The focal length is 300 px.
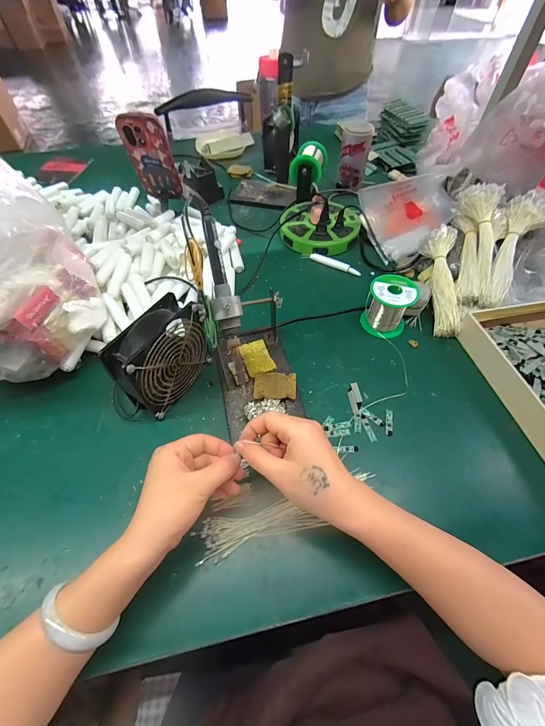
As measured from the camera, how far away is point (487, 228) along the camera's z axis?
18.84 inches

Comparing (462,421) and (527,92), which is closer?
(462,421)

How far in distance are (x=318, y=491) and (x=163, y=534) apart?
132 mm

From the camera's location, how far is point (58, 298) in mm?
389

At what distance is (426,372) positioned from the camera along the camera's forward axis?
0.442 meters

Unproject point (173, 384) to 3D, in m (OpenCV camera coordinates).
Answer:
(-0.128, 0.028, 0.393)

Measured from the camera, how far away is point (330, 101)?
968 millimetres

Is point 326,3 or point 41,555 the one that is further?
point 326,3

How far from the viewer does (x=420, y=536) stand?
0.262 m

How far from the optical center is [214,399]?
16.42 inches

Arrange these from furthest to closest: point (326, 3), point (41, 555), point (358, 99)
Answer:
1. point (358, 99)
2. point (326, 3)
3. point (41, 555)

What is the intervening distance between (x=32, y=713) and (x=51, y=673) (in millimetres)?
22

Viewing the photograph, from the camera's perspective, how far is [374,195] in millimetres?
581

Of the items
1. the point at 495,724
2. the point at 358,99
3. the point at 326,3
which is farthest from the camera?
the point at 358,99

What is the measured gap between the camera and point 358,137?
0.649 m

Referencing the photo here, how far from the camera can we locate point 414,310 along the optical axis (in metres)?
0.504

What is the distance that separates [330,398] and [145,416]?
25.0cm

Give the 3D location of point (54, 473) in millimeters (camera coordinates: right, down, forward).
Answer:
(-261, 132, 362)

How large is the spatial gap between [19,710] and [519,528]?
1.479ft

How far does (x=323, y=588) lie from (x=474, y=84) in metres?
0.988

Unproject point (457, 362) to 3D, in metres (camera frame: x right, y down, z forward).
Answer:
(0.277, 0.000, 0.454)

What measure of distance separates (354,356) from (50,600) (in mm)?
421

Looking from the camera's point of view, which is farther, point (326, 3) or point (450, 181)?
point (326, 3)
